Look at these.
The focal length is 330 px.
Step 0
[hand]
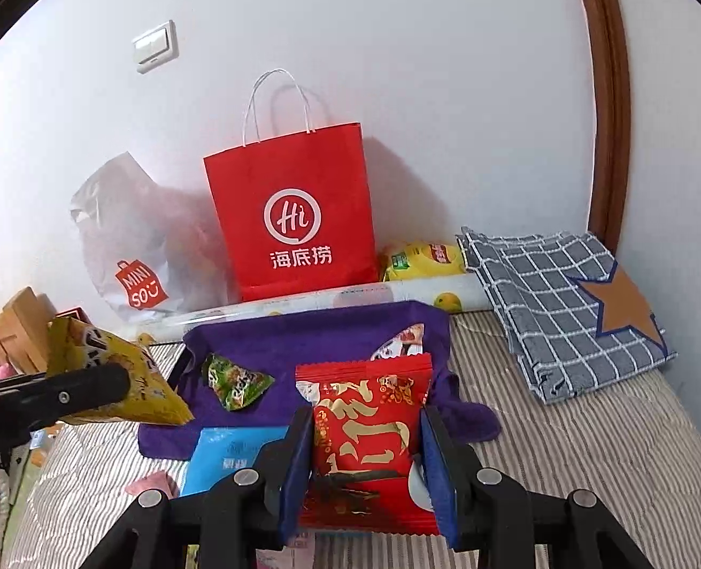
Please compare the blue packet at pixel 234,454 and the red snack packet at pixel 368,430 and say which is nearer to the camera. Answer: The red snack packet.
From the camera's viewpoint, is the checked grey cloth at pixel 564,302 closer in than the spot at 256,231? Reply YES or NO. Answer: YES.
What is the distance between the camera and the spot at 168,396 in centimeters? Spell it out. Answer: Fifteen centimetres.
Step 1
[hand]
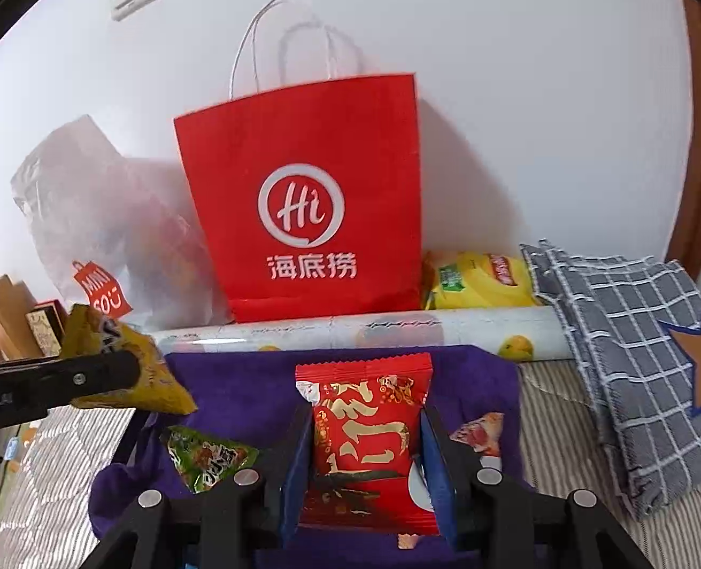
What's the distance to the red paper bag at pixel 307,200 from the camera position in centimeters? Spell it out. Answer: Thirty centimetres.
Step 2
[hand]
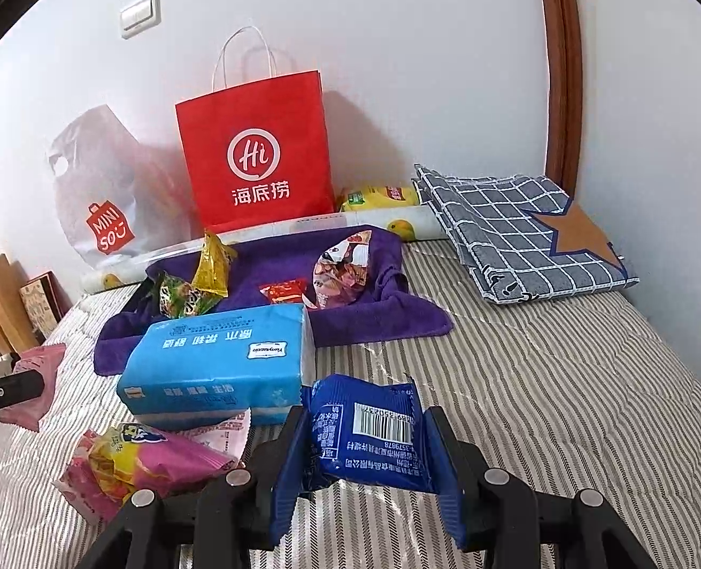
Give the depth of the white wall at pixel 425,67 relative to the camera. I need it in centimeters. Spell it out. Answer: Forty-nine centimetres.
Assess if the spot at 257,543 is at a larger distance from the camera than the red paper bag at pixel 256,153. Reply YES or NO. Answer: NO.
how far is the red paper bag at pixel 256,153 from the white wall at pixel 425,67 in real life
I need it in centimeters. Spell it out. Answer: Thirty-four centimetres.
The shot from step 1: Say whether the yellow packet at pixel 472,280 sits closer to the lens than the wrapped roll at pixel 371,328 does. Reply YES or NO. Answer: NO.
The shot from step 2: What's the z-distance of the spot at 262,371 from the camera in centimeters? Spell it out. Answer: Twenty centimetres.
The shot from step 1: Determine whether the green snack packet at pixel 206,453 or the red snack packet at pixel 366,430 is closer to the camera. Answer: The red snack packet.
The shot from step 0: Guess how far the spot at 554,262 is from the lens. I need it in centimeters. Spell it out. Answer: Forty-five centimetres.
